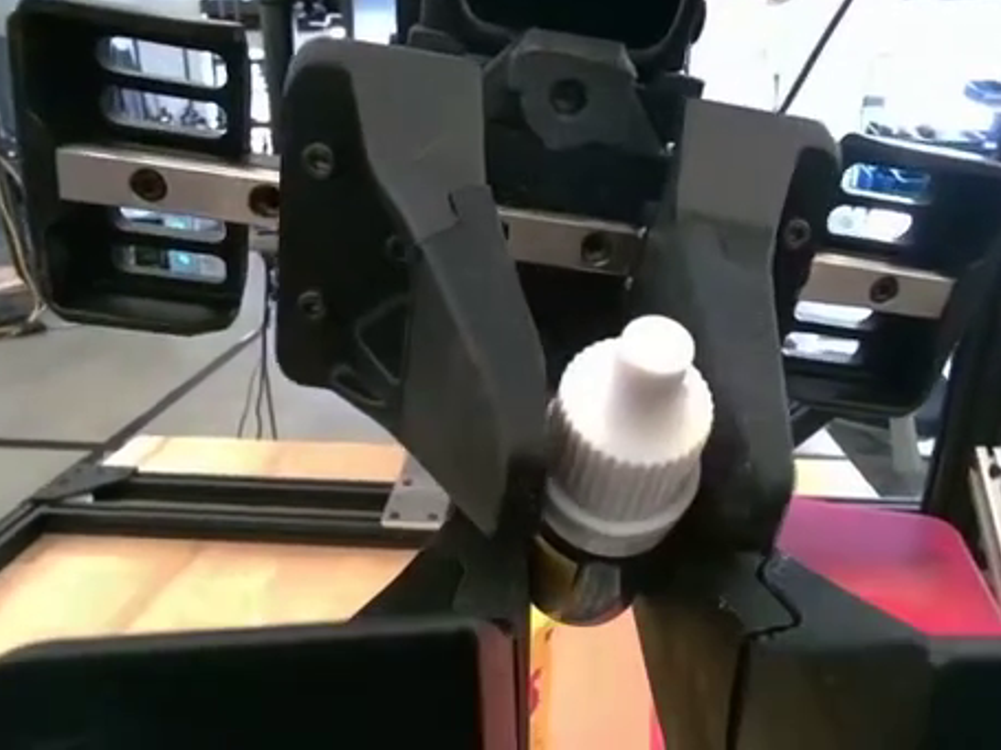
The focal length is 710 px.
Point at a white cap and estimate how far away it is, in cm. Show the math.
Location: (632, 405)
Opposite edges: (550, 434), (704, 438)
Size in pixels = sqrt((704 - 550)**2 + (438 - 434)**2) = 154 px
Real size ~ 1.7 cm
Depth = focal length * real size / size in pixels = 710 * 1.7 / 154 = 7.8 cm
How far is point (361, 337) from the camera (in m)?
0.131
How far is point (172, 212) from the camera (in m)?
0.134
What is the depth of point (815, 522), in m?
0.524
